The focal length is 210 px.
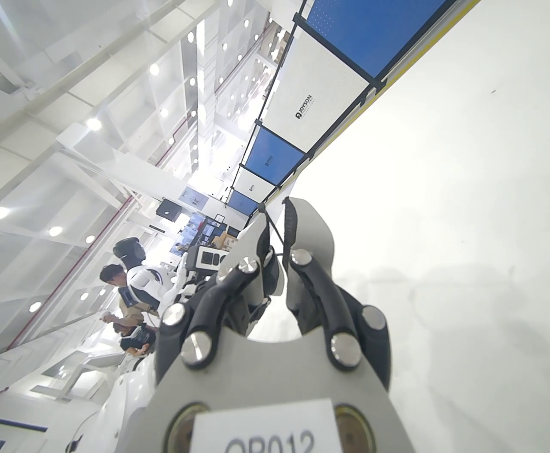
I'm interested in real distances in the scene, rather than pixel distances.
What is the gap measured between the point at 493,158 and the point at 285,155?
3328 mm

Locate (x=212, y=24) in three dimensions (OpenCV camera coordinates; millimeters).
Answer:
(-1998, -5912, 5857)

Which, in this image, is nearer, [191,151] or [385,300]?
[385,300]

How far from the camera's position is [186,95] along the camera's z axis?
669.1cm

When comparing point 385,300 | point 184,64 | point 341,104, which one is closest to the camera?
point 385,300

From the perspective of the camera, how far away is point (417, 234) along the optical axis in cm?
18.4

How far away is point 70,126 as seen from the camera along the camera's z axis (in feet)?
13.251

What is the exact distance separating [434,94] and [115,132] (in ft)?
23.537

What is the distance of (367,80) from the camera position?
2.027 m

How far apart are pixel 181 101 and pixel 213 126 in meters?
1.286

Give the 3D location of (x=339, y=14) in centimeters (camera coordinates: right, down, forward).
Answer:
(54.0, -176.9, 167.6)

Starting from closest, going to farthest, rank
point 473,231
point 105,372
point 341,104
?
point 473,231
point 341,104
point 105,372

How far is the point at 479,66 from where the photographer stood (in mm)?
209

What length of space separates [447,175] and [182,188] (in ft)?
18.714

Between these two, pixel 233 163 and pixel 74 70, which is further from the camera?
pixel 233 163

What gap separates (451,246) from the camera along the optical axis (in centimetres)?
15.2

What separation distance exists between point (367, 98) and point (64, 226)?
25.473 feet

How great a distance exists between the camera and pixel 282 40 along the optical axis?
7.296 metres

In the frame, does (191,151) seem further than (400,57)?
Yes

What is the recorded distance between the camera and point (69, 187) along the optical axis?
4962 mm

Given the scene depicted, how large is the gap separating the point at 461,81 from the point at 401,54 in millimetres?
2268

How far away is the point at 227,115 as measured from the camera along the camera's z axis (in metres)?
7.113

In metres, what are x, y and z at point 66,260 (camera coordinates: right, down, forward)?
(-6.290, 1.281, 5.650)
